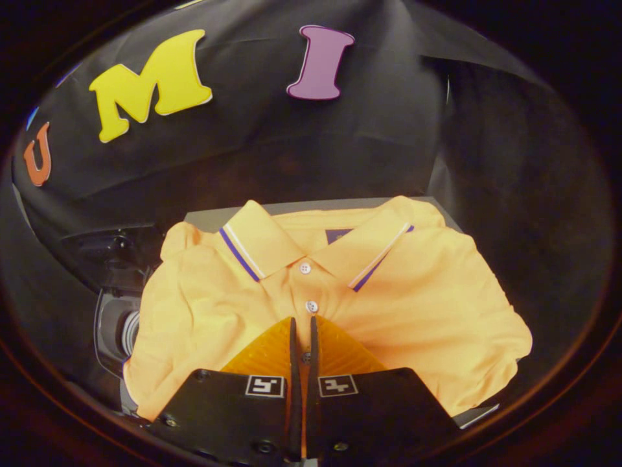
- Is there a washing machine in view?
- No
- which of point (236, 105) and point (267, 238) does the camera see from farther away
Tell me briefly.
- Of point (236, 105) and point (267, 238), the more remote from the camera is point (236, 105).
